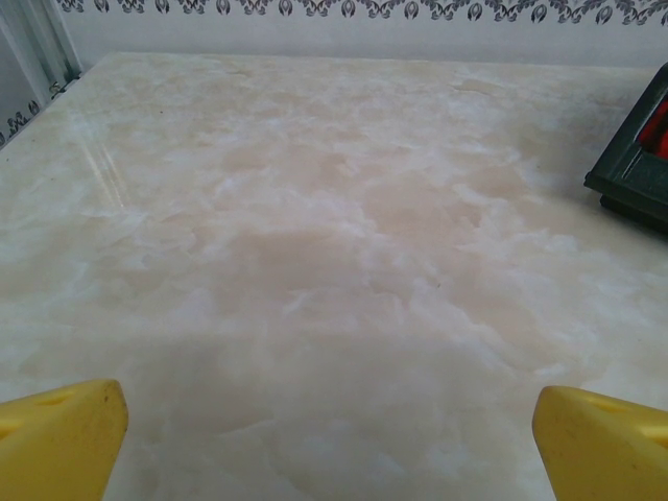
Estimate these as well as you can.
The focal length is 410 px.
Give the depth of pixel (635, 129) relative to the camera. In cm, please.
21.4 cm
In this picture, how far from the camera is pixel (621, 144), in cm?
21.6 cm
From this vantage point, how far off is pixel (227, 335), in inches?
7.4 in
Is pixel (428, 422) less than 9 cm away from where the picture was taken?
no
